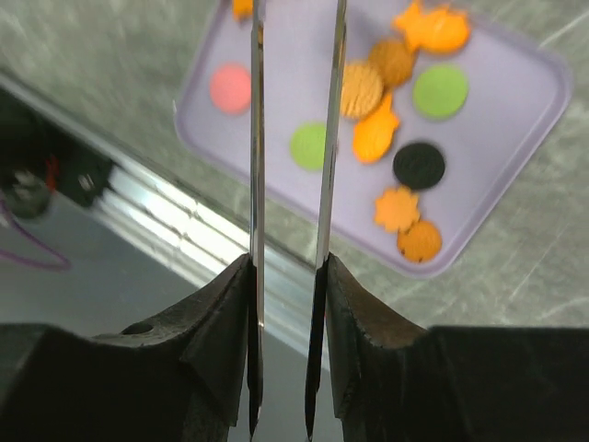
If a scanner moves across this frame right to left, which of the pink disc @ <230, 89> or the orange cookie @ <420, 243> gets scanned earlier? the orange cookie
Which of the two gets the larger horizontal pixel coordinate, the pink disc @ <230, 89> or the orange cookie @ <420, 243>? the orange cookie
